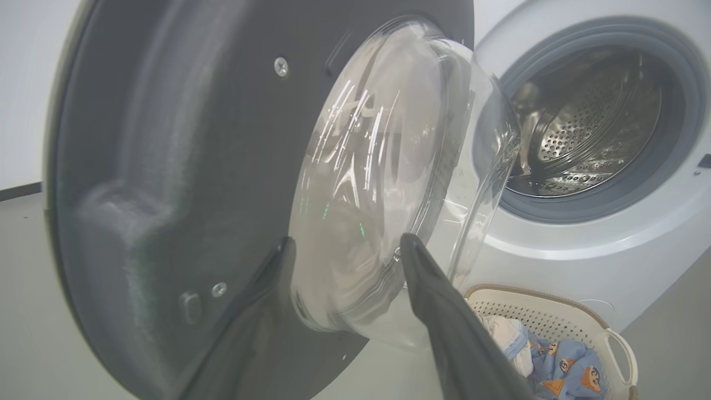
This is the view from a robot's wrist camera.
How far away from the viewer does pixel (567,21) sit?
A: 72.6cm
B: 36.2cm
B
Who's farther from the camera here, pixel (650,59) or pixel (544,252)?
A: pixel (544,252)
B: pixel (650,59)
A
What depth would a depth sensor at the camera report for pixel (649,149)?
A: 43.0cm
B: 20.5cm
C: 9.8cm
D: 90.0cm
A
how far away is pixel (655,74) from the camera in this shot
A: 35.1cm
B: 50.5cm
A
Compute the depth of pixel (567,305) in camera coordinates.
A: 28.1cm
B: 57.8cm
B
